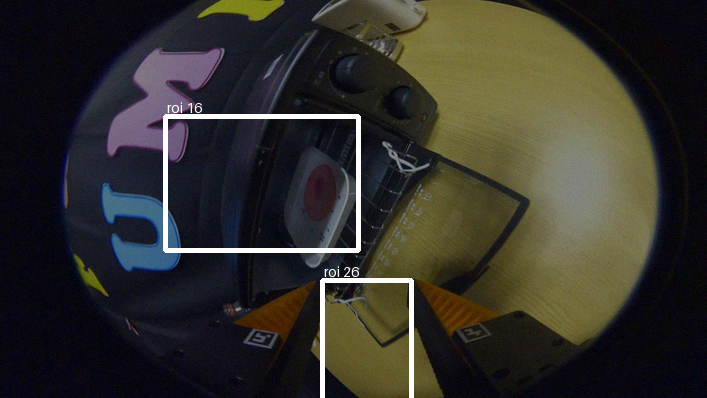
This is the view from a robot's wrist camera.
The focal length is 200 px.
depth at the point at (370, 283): 245 mm.
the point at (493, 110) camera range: 169 mm.
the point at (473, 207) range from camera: 179 mm.
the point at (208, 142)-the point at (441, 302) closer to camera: The point at (441, 302).
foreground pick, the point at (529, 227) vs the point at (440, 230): The point at (529, 227).
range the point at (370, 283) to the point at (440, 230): 123 mm.
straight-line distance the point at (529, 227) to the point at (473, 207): 68 mm.
